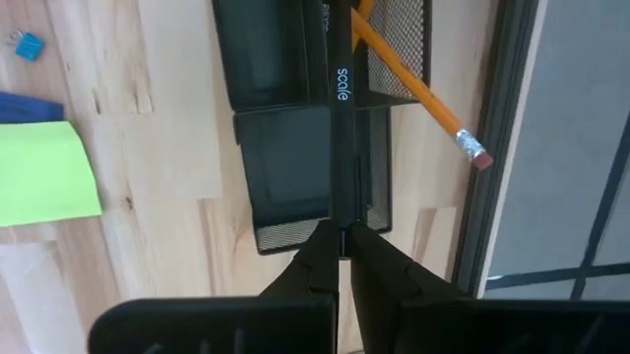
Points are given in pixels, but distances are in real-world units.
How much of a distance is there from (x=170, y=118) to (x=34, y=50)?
8.9cm

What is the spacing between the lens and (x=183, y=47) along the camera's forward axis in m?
0.223

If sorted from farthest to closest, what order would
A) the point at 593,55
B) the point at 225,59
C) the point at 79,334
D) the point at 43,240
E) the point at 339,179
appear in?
the point at 593,55 > the point at 79,334 > the point at 43,240 > the point at 225,59 > the point at 339,179

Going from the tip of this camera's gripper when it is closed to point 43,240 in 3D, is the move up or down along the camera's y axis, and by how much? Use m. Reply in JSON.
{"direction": "down", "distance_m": 0.030}

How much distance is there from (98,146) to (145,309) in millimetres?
247

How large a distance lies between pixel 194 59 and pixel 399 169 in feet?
0.617

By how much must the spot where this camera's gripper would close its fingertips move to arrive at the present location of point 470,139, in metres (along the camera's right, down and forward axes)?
(0.060, -0.037, 0.037)

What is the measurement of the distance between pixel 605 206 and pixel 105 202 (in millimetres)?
1926

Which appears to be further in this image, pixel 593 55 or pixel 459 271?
pixel 593 55

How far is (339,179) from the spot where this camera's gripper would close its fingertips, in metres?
0.019

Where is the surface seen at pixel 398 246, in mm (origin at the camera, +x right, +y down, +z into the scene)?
(79, 66, 312)

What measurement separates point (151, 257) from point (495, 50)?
334 mm

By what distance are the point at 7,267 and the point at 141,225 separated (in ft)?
0.349

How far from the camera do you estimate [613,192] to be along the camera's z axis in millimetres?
1436

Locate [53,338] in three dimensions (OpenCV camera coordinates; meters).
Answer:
(-0.230, 0.140, 0.277)

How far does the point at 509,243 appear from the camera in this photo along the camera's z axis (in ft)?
4.627

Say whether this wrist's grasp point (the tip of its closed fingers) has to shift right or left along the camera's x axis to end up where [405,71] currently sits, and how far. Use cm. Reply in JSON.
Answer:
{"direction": "right", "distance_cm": 3.4}

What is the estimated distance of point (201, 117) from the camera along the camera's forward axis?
24.1cm

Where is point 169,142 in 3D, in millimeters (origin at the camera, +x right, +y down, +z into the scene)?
(-112, -28, 242)

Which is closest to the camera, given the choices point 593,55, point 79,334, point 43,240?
point 43,240

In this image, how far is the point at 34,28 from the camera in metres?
0.204

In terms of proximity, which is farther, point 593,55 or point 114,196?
point 593,55

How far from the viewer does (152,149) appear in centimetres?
24.2

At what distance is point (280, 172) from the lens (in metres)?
0.263

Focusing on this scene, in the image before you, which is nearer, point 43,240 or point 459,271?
point 43,240

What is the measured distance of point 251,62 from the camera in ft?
0.753

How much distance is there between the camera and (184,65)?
0.227 m
